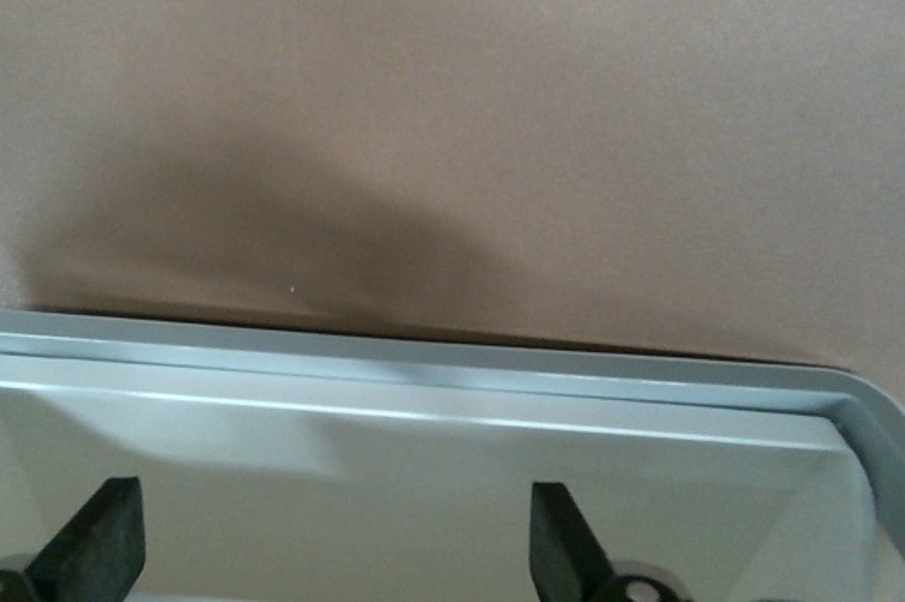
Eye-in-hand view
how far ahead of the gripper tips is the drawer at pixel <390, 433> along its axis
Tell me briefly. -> 0.9 inches in the pointing direction.
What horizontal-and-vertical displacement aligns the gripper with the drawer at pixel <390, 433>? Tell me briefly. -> 0.5 inches right and 0.6 inches up.
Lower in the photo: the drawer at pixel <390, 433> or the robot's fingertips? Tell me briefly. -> In the photo, the robot's fingertips appear lower than the drawer at pixel <390, 433>.
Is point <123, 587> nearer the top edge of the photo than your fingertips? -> No.
